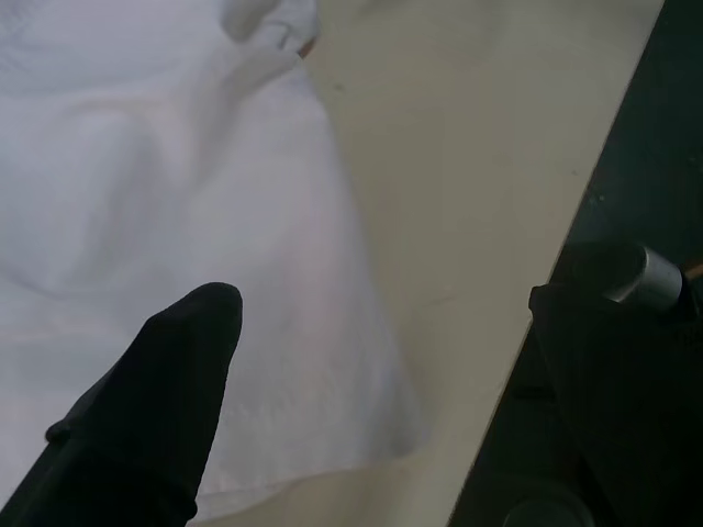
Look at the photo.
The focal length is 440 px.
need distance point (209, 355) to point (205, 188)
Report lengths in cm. 13.7
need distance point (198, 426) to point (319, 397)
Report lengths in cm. 10.6
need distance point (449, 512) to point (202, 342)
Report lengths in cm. 14.5
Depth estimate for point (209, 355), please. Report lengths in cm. 7.9
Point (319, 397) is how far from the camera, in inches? 6.8
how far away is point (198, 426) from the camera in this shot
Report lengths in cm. 7.2
